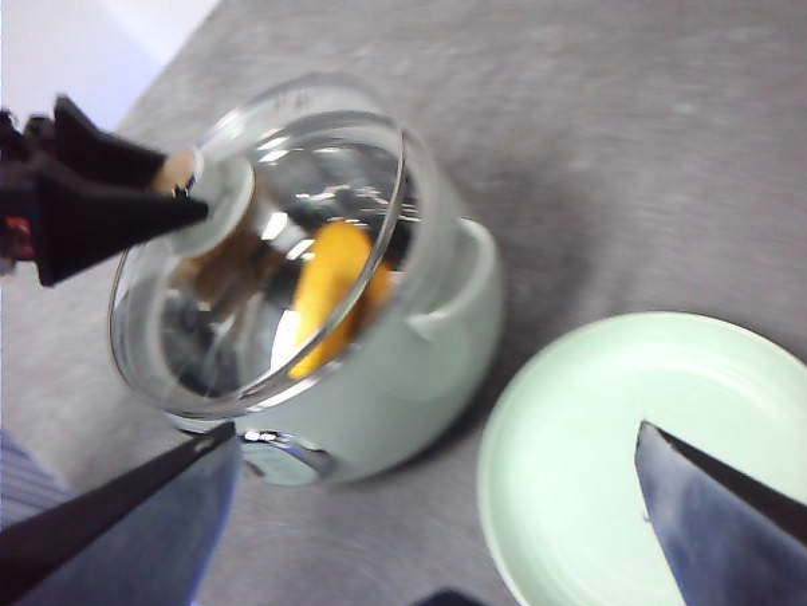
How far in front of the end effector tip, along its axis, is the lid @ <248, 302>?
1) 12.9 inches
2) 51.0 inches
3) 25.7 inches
1) 12.9 inches
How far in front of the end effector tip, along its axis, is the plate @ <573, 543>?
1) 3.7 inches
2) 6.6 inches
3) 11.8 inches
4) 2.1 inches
2) 6.6 inches
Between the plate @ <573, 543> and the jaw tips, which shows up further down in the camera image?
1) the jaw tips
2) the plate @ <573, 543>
2) the plate @ <573, 543>
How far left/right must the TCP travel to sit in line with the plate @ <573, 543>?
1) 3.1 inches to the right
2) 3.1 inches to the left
1) 3.1 inches to the right
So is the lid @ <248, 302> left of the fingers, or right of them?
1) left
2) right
1) left
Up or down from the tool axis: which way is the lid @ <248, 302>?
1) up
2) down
2) down
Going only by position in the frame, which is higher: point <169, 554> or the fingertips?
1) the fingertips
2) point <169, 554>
1) the fingertips
